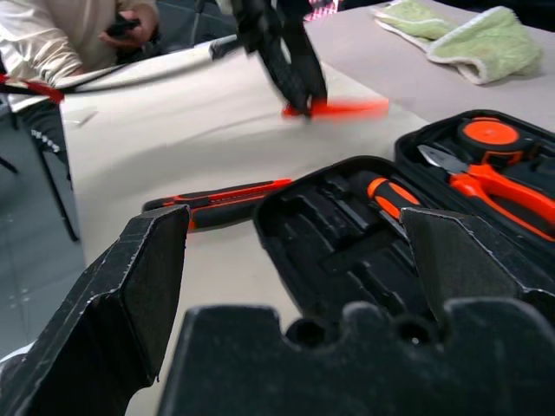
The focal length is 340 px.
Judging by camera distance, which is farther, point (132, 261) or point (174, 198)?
point (174, 198)

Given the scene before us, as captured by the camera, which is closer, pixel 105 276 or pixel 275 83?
pixel 105 276

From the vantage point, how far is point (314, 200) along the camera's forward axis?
276 mm

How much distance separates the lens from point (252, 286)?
0.241 metres

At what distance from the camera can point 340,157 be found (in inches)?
13.33

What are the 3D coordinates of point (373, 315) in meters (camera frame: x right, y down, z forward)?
(0.016, 0.018, 0.054)

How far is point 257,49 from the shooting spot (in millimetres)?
294

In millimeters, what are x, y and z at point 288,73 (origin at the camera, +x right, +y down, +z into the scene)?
(12, -115, 303)

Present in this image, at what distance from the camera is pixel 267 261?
0.257 meters

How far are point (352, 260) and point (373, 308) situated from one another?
0.186 meters

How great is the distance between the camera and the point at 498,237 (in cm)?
6.9

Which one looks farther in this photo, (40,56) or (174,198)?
(40,56)

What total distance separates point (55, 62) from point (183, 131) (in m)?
0.651

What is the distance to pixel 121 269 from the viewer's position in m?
0.062

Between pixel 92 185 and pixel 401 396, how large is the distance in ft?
1.207

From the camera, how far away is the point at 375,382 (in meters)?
0.044

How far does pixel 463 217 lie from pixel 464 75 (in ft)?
1.502

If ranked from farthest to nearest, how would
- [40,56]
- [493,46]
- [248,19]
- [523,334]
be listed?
[40,56] → [493,46] → [248,19] → [523,334]

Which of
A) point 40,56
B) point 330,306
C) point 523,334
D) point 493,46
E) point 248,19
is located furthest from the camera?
point 40,56

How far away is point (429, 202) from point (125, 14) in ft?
3.111

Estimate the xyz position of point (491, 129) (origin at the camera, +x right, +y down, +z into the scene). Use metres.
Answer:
(0.199, -0.068, 0.313)

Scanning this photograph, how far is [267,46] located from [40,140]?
0.855m

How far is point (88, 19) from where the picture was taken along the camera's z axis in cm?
88.3
